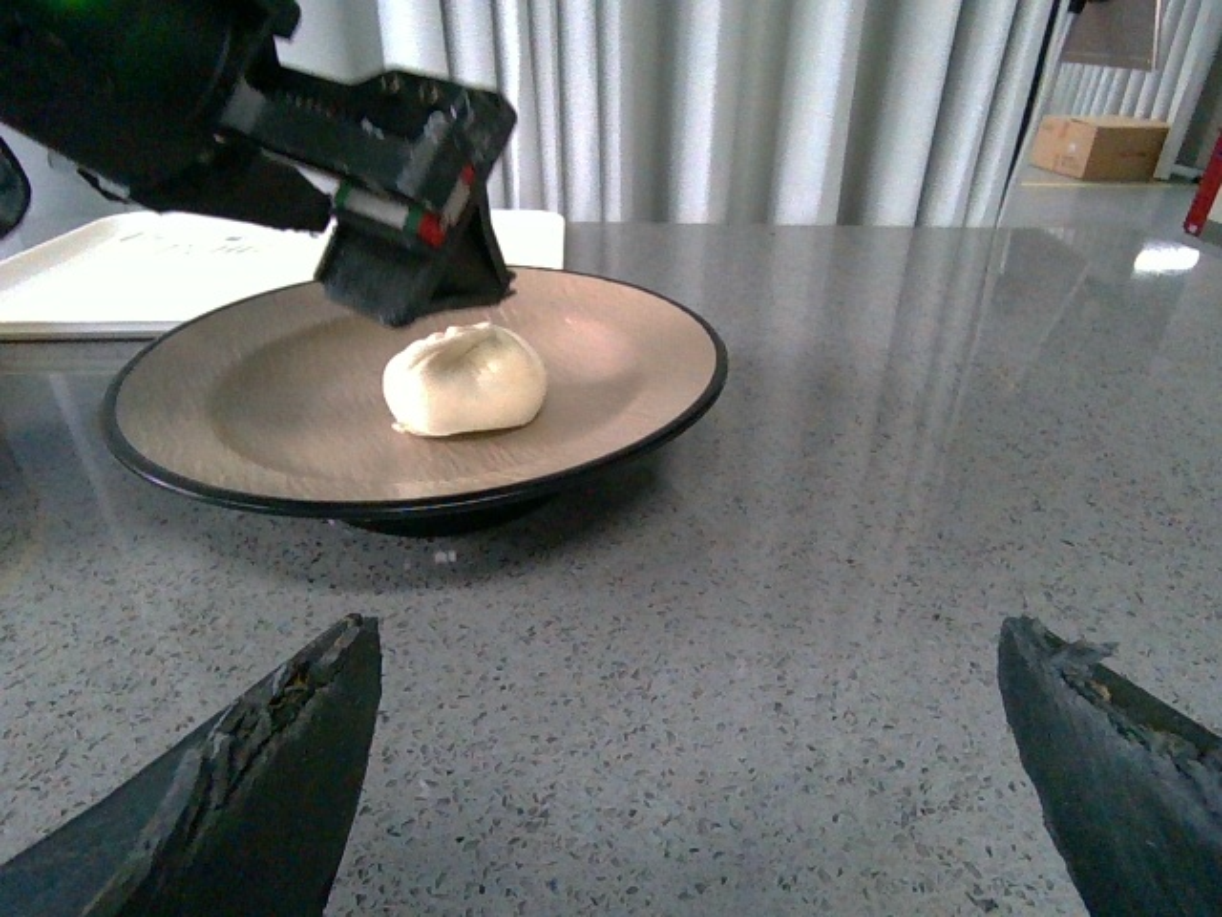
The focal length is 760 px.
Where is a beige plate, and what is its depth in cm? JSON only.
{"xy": [252, 409], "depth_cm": 28.6}
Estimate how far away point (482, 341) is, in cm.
27.3
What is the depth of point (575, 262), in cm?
58.0
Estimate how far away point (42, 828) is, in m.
0.169
